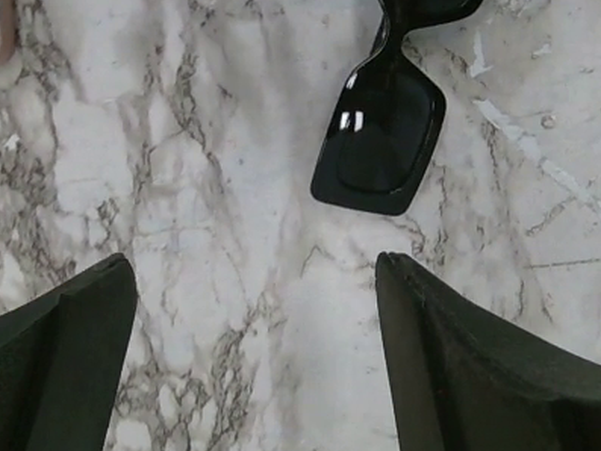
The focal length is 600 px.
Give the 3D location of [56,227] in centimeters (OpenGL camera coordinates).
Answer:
(-12.5, -0.1, -30.1)

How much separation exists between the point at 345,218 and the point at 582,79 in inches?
4.60

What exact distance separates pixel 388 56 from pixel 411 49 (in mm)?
31

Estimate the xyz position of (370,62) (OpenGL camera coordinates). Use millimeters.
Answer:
(27, 63, -228)

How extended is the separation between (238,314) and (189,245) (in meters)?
0.042

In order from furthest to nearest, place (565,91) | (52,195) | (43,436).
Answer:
(52,195) > (565,91) > (43,436)

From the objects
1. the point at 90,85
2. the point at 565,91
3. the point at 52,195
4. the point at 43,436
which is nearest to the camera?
the point at 43,436

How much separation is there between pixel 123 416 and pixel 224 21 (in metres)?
0.219

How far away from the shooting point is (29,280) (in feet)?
1.025

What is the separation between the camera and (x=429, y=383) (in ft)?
0.340

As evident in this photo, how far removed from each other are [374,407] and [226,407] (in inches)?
3.08

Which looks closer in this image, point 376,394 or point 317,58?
point 317,58

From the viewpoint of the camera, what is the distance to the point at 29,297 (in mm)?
315

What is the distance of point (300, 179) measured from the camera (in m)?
0.276

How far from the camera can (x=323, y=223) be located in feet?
0.921

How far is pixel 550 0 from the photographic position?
239mm

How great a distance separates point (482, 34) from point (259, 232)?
0.133m

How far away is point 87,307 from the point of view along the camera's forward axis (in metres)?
0.114

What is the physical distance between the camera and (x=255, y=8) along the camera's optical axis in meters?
0.254

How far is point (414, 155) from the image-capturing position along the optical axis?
24.6 cm

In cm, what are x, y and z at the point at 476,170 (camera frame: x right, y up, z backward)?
(7.8, 2.5, -26.4)

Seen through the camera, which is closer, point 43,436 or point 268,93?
point 43,436

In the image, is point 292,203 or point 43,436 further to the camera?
point 292,203
